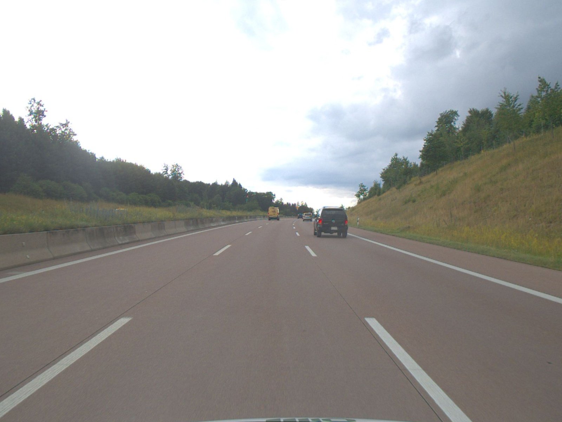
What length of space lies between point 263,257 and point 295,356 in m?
12.6

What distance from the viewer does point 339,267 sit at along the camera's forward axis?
15672 mm

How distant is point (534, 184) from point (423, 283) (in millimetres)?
31094

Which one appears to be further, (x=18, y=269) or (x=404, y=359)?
(x=18, y=269)

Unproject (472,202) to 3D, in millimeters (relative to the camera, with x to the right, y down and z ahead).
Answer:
(16057, -721, 47579)

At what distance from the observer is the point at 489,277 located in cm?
1377

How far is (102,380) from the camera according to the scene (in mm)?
5105

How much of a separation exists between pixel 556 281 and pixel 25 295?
1120 cm

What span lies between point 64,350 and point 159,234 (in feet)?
86.8

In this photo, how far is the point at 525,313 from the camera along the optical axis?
8834mm

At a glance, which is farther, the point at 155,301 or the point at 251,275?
the point at 251,275

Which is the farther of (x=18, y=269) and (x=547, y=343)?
(x=18, y=269)

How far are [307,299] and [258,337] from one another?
3.08 meters

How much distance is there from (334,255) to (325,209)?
1382 centimetres

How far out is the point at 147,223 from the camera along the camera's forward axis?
30.0m

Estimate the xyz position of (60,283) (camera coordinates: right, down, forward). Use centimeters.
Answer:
(-451, 140, 1158)

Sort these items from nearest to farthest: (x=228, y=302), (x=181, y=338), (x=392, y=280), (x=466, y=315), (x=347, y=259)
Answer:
1. (x=181, y=338)
2. (x=466, y=315)
3. (x=228, y=302)
4. (x=392, y=280)
5. (x=347, y=259)

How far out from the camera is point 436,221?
156 feet

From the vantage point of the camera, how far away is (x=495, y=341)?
6.87 m

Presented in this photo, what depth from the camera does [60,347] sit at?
6.23 m

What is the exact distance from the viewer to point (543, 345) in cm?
672

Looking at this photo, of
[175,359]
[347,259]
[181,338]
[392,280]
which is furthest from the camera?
[347,259]

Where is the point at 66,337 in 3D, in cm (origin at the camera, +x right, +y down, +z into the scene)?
(-255, 143, 674)
